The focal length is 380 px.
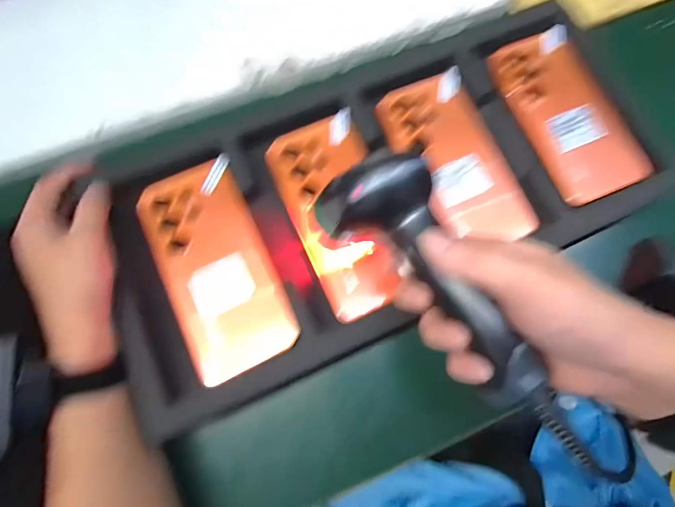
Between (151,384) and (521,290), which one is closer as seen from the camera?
(521,290)

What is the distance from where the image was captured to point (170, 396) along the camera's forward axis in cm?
28.7

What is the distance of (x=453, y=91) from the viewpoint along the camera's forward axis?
1.135 ft

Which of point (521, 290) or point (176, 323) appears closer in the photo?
point (521, 290)

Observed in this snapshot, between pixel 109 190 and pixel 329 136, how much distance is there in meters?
0.18

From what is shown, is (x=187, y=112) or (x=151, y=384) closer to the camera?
(x=151, y=384)

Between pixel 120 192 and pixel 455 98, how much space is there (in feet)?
0.99

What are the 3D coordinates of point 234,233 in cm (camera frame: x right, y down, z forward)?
(-8.5, -1.7, 32.4)

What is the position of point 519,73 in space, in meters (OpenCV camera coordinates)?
(0.176, -0.173, 0.351)

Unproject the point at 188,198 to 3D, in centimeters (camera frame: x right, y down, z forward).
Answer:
(-12.5, -4.8, 33.2)

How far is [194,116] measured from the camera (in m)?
0.38

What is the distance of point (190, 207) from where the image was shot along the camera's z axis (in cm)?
33.1

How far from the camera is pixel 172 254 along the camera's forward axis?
1.057 ft

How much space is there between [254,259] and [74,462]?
0.18 m

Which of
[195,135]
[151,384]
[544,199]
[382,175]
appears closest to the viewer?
[382,175]

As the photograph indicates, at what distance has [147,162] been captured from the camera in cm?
34.7

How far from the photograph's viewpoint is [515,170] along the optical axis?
1.100 ft

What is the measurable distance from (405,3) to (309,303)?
0.36 m

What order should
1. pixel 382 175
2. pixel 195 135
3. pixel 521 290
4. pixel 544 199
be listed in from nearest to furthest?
pixel 521 290
pixel 382 175
pixel 544 199
pixel 195 135

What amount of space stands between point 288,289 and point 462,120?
0.22 metres

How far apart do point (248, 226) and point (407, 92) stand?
0.625ft

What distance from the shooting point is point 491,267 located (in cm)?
17.7

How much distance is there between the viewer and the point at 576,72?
343mm
